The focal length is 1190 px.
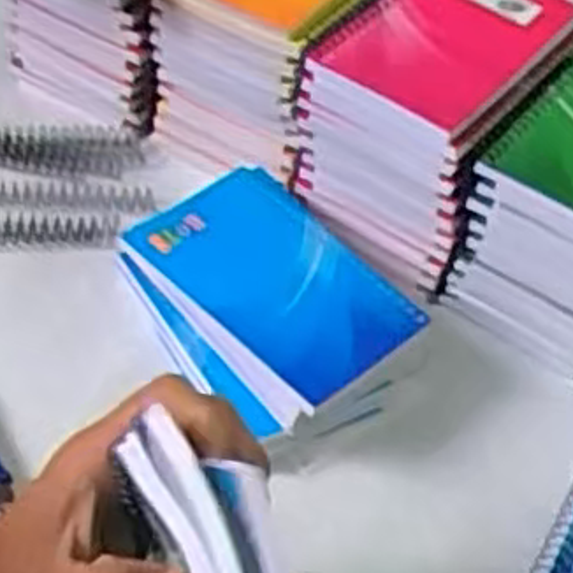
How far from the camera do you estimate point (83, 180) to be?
631 mm

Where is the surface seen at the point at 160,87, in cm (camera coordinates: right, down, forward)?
(-6.6, -10.5, 63.0)

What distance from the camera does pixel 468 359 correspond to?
0.59 m

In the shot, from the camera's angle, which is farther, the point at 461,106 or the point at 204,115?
the point at 204,115

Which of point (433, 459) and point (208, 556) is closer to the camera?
point (208, 556)

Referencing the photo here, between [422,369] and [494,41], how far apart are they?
16.4 centimetres

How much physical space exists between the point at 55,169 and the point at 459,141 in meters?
0.23

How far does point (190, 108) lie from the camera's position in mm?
629

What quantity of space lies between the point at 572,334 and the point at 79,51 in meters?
0.30

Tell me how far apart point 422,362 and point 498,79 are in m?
0.14

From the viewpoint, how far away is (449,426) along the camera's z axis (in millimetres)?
570

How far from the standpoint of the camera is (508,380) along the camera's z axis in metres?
0.59

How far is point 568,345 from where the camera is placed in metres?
0.57

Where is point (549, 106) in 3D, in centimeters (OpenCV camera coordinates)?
(12.4, -8.5, 55.9)

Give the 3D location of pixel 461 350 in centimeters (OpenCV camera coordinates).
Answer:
(8.8, 3.2, 59.6)

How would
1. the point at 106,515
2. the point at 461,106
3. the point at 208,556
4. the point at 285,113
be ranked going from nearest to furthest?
the point at 208,556 < the point at 106,515 < the point at 461,106 < the point at 285,113

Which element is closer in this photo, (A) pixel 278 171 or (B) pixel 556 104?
(B) pixel 556 104

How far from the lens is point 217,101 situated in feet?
2.01

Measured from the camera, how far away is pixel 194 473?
0.34m

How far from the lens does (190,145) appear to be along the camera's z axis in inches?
25.51

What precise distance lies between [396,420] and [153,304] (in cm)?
12.9

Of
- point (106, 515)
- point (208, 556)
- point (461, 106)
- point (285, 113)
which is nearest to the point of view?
point (208, 556)

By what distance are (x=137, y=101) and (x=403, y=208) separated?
166mm
